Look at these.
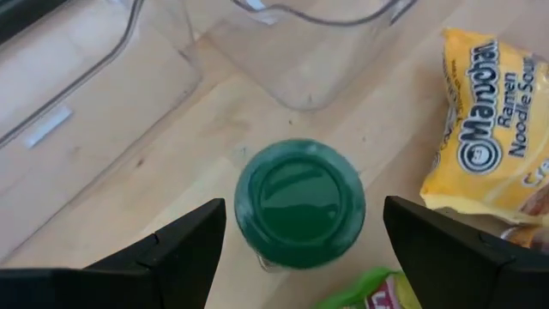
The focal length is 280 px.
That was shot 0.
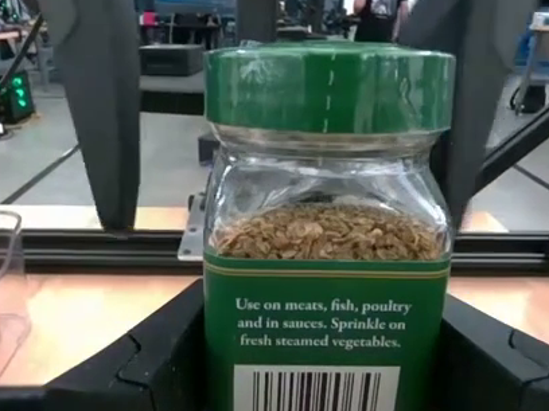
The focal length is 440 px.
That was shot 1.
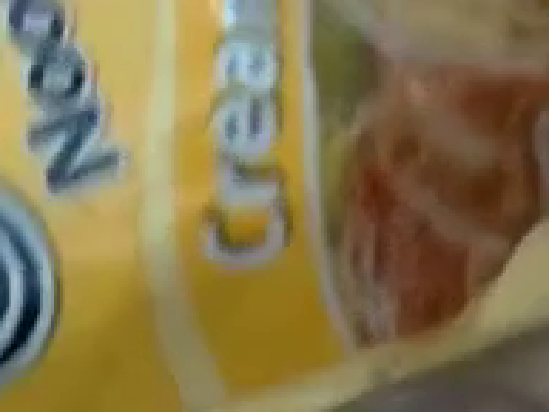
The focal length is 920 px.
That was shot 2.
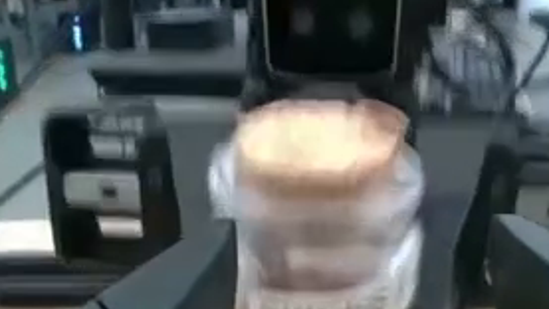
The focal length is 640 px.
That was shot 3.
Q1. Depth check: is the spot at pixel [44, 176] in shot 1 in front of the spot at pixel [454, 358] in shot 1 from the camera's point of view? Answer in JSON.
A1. {"estimate": false}

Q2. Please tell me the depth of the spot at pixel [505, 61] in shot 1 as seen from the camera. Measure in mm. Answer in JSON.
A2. {"estimate_mm": 92}

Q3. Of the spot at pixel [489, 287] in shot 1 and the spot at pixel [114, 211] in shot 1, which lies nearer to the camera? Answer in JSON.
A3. {"estimate": "spot at pixel [114, 211] in shot 1"}

